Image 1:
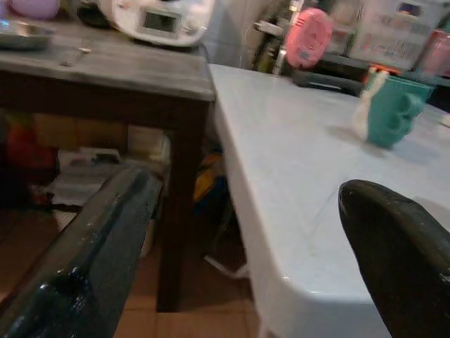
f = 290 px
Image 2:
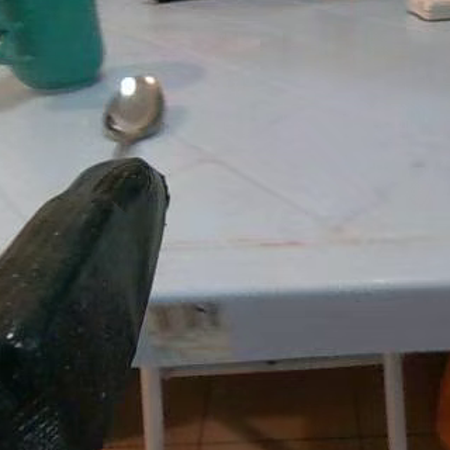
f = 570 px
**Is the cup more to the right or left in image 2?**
Left.

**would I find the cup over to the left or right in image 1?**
Right.

